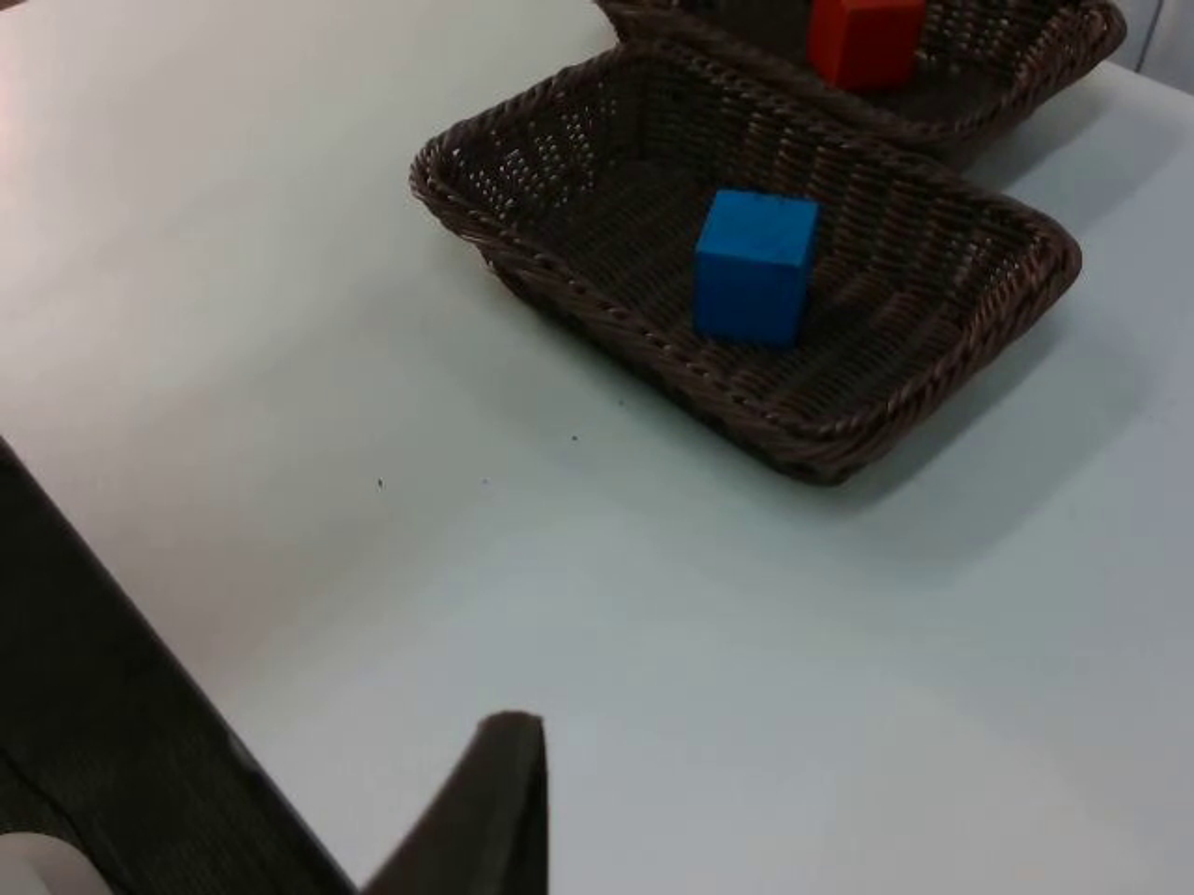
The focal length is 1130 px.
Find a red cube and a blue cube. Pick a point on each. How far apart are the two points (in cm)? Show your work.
Red cube: at (864, 41), depth ~ 65.5 cm
Blue cube: at (756, 237), depth ~ 52.4 cm
Offset in the image plane ~ 16.0 cm
Depth offset = 65.5 - 52.4 = 13.1 cm
Total distance = sqrt(offset in the image plane**2 + depth offset**2) = sqrt(16.0**2 + 13.1**2) = 20.7 cm
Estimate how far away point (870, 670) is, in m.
0.44
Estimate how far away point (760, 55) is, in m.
0.62
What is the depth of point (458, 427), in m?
0.54
